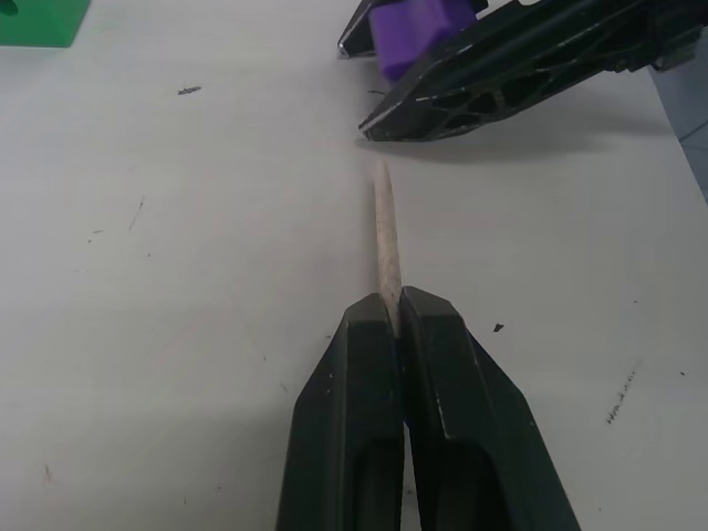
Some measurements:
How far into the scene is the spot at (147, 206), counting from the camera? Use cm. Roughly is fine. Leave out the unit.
12
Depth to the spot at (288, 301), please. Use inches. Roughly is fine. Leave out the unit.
4
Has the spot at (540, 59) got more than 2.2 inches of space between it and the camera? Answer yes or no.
yes
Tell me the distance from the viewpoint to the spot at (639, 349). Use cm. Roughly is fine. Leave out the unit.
11
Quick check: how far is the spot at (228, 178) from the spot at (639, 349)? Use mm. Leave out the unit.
119
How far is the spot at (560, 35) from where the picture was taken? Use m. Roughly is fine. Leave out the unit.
0.11
